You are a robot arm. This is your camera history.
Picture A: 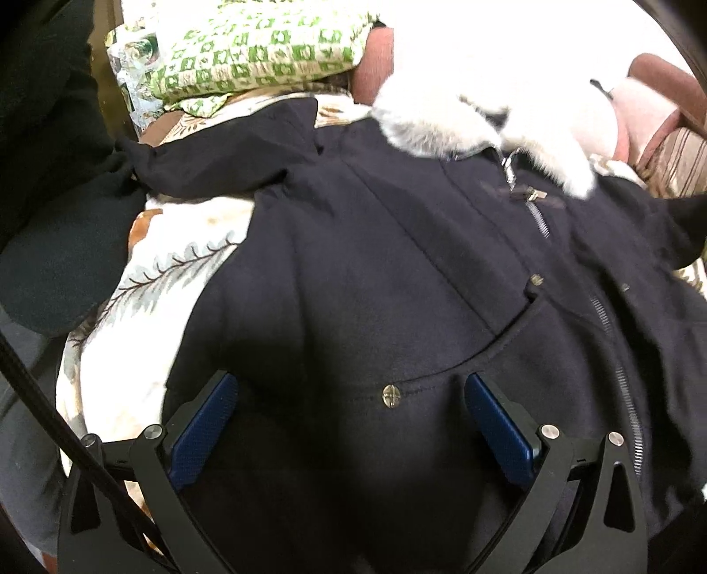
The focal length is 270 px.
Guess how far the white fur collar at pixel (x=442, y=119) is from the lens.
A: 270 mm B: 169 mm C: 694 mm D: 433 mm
A
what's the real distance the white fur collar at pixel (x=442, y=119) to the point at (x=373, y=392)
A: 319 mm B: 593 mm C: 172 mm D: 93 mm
A
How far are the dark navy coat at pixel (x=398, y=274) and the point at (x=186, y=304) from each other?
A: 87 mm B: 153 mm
B
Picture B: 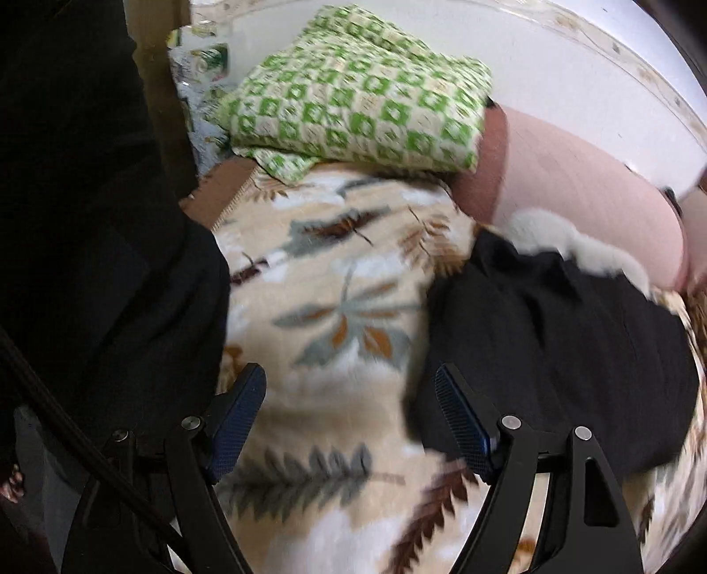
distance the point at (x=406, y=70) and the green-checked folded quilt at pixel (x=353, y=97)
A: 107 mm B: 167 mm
A
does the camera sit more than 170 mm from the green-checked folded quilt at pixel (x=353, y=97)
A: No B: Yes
B
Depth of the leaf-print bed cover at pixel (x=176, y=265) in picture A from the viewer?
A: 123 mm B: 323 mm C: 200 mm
C
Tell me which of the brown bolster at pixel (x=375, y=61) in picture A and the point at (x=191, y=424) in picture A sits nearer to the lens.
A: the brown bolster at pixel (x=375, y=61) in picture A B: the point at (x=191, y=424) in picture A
B
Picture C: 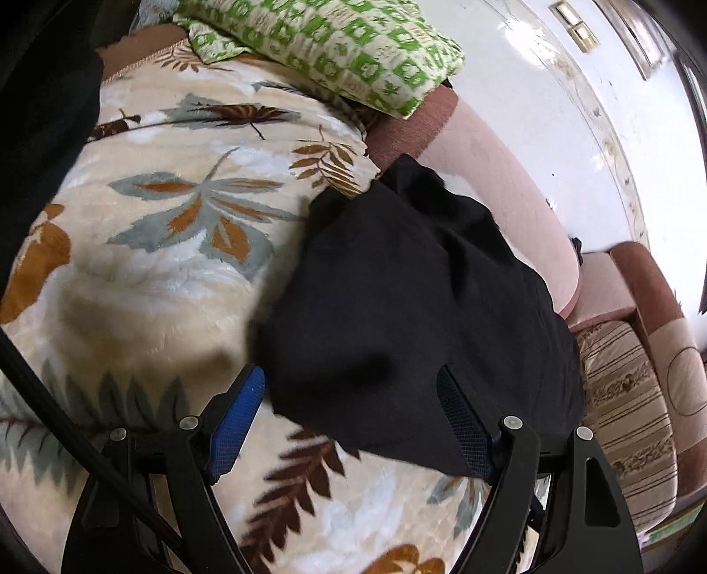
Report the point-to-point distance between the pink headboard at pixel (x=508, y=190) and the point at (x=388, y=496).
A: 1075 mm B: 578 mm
B
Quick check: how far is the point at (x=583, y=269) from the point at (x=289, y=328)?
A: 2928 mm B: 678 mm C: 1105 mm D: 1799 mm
C
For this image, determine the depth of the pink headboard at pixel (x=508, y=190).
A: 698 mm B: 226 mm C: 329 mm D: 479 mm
D
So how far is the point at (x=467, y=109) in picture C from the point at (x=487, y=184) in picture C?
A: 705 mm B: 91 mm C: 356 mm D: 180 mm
D
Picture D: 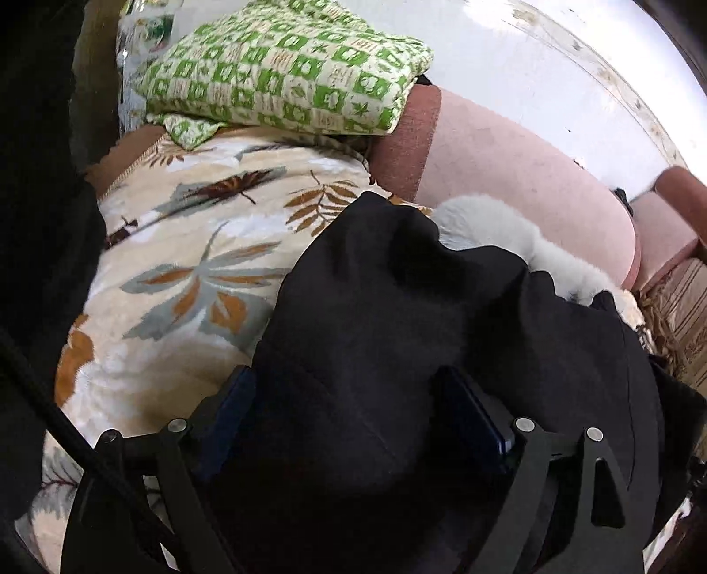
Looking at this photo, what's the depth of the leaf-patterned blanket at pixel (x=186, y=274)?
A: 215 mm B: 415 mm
A
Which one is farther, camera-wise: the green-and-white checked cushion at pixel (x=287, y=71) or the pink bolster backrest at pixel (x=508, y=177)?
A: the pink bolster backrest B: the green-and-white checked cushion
A
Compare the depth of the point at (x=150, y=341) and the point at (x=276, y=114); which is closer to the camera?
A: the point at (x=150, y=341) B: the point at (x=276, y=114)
A
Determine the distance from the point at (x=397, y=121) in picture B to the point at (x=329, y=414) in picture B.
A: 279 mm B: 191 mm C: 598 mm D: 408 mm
D
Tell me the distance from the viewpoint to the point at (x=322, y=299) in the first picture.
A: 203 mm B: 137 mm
B
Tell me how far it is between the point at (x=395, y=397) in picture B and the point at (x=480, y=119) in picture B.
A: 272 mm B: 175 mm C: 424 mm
C
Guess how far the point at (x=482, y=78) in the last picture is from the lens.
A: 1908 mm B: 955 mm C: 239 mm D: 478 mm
D
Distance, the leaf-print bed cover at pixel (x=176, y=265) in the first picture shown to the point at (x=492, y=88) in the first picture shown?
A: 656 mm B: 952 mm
A
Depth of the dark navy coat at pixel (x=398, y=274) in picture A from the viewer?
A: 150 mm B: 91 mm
A
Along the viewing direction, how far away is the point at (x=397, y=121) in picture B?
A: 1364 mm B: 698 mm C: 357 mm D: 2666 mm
C
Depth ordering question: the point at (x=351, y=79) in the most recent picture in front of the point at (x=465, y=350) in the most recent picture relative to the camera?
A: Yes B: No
B
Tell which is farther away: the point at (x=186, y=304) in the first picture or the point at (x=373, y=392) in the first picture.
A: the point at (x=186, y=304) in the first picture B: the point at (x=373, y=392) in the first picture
A
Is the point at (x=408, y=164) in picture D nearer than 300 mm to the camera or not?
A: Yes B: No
B
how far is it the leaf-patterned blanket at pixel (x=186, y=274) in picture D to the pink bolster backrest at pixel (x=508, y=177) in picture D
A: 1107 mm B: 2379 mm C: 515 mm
C
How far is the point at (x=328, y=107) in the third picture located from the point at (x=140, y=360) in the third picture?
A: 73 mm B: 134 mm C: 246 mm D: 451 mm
D
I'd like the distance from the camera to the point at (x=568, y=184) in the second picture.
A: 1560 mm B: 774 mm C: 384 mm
C
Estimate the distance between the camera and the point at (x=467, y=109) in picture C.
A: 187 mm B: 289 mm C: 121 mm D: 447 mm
D
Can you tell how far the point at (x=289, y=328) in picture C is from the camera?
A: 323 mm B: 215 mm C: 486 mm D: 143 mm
D
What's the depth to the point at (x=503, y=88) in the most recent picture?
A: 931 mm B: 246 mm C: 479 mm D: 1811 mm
C
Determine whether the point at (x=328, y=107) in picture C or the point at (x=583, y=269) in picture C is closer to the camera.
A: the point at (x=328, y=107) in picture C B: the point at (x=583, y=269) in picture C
A
